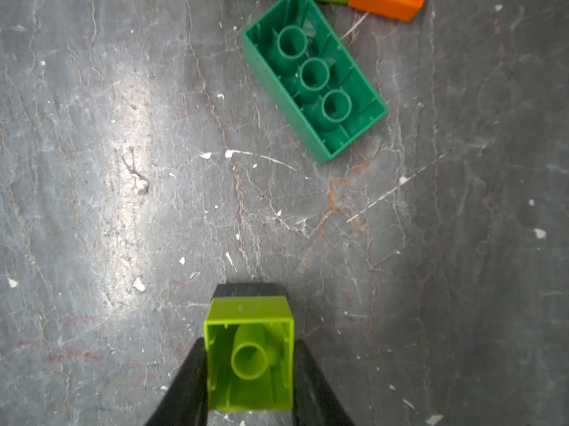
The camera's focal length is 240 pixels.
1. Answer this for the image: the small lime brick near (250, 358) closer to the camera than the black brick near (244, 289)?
Yes.
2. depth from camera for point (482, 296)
14.5 centimetres.
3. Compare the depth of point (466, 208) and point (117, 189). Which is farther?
Point (466, 208).
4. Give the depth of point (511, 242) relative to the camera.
14.5 centimetres.
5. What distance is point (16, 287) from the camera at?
11.4 centimetres.
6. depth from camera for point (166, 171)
12.0 centimetres.
